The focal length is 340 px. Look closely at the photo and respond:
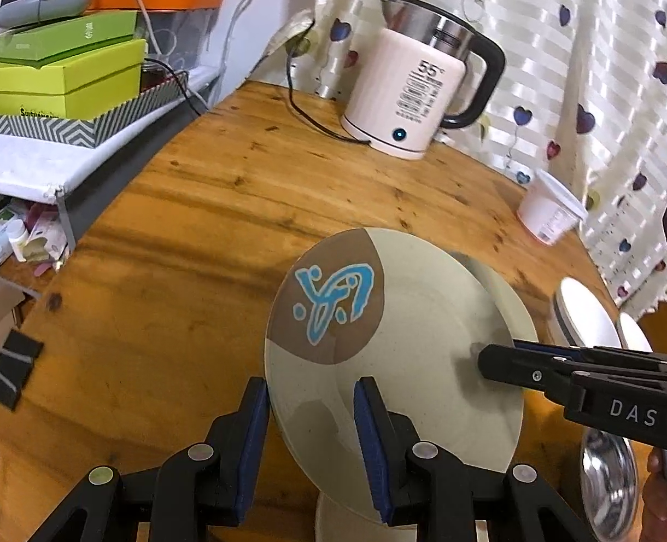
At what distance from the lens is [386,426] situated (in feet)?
0.287

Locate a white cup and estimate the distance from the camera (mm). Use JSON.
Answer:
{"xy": [551, 208], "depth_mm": 441}

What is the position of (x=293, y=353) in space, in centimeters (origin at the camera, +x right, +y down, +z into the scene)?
(-1.5, 3.2, 12.7)

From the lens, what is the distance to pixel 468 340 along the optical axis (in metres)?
0.178

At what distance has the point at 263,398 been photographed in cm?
10.3

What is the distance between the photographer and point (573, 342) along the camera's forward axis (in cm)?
24.4

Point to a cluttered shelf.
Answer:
(10,164)

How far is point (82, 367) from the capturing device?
0.154 meters

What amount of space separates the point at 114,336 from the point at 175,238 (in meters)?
0.096

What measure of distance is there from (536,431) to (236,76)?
75.3 centimetres

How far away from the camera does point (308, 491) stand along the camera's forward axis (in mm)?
155

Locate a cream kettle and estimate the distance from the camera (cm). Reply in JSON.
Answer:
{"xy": [414, 93], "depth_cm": 41.1}

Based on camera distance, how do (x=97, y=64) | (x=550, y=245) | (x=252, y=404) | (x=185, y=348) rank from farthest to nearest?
(x=550, y=245)
(x=97, y=64)
(x=185, y=348)
(x=252, y=404)

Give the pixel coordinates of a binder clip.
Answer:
(12,367)

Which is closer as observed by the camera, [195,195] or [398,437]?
[398,437]

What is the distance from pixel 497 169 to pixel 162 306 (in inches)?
29.47

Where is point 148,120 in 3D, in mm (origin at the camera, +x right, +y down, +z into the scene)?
(-246, -214, 376)

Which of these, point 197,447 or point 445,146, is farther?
point 445,146

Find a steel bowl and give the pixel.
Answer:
(608,487)

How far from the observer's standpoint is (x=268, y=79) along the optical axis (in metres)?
0.579

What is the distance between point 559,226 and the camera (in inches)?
17.73

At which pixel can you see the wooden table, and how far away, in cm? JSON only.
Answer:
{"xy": [212, 219], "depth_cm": 26.9}

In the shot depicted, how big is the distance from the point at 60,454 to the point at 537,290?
492mm
